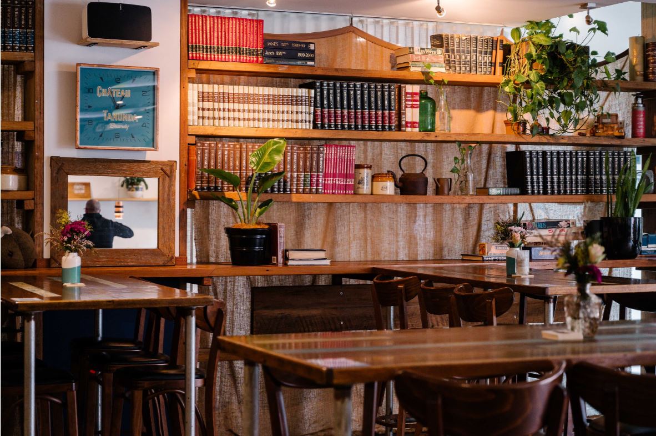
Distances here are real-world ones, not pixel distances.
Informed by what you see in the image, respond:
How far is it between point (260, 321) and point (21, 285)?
160cm

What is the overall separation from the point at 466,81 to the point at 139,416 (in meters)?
3.23

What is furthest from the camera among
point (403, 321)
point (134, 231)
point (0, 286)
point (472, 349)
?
point (134, 231)

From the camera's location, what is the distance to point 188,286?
17.3 feet

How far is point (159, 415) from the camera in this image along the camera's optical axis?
3.88 metres

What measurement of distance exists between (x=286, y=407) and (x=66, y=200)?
194 centimetres

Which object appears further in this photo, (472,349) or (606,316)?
(606,316)

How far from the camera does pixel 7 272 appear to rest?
4.37 m

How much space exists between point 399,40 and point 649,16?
6.24ft

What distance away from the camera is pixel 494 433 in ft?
6.51

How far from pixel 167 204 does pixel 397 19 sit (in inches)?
81.3

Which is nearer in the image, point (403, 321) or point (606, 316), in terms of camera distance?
point (403, 321)

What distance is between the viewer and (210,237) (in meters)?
5.27

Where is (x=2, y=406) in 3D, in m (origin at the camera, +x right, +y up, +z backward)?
(-1.55, -0.90, -3.83)

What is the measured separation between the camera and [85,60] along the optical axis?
482cm

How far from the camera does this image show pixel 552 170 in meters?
5.61

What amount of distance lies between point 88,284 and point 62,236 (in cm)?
26

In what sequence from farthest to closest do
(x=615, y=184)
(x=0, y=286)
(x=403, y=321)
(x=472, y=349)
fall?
(x=615, y=184), (x=403, y=321), (x=0, y=286), (x=472, y=349)

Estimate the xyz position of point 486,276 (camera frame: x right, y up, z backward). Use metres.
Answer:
(0.84, -0.31, -4.23)

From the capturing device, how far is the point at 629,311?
5.80 meters

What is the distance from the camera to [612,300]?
506cm

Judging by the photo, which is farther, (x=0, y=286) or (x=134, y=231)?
(x=134, y=231)

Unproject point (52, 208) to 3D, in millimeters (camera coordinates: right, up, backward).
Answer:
(-1621, 56, -4719)
